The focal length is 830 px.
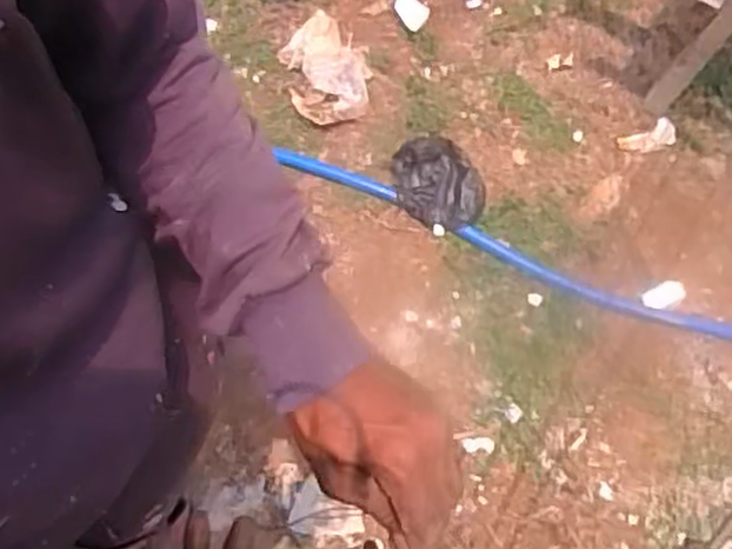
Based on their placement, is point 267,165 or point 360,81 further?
point 360,81

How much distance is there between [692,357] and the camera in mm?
1498

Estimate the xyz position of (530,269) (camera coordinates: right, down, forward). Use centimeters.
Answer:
(29.6, -1.2, 155.7)

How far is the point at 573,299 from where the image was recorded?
5.048 feet

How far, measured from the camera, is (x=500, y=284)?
5.068 ft

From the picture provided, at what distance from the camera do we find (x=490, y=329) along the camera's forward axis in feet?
4.981

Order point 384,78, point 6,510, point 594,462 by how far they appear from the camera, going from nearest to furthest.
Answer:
1. point 6,510
2. point 594,462
3. point 384,78

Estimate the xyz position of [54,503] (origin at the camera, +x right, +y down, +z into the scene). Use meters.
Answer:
(-0.135, 0.099, 0.353)

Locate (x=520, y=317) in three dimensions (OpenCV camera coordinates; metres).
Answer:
(0.273, 0.075, 1.525)

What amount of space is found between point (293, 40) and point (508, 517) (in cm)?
96.9

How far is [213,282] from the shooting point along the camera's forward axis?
0.455 m

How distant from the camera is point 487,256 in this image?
1.556 m

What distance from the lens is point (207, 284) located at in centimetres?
45.6

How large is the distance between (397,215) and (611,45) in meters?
0.586

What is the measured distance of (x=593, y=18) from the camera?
1.748 m

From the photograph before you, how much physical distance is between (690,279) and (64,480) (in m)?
1.401

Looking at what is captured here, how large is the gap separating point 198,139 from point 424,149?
3.714ft

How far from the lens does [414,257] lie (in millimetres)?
1550

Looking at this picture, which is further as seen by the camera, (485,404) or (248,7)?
(248,7)

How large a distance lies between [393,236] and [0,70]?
4.344 feet

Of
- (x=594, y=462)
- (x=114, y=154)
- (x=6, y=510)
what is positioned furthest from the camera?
(x=594, y=462)

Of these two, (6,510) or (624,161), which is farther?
(624,161)

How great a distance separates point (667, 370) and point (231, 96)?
1.219 metres
